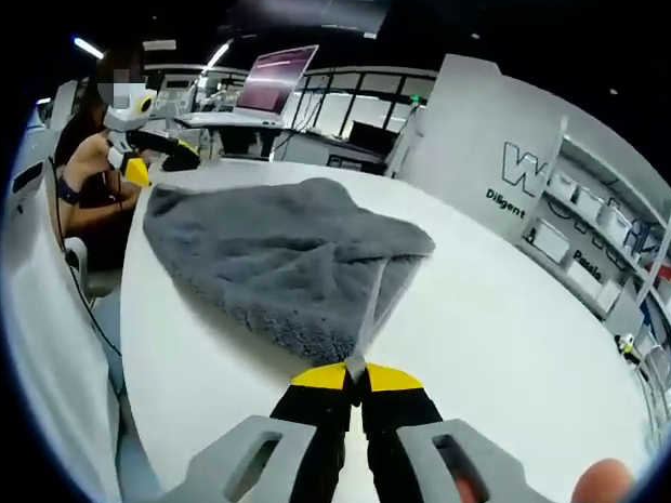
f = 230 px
What's the distance from my viewpoint to the towel at (x=273, y=261)? (in centimetres) Just the number. 21.9
From where this photo was taken, how far away is the point at (x=317, y=382)? (in centimetres) Just the number. 8.2
Depth estimate for the point at (x=181, y=204), please. (in centimetres) Just the number. 26.4
how far the towel at (x=273, y=261) from the point at (x=169, y=294)
(in centimetres) Just the number. 10.7
depth from camera for the point at (x=169, y=294)
(in centimetres) Just the number. 15.8
Does the gap between the lens and the point at (x=393, y=359) exceed 8 centimeters? yes
Range to the point at (x=441, y=81)? (in centimetres) Just the number. 209.8
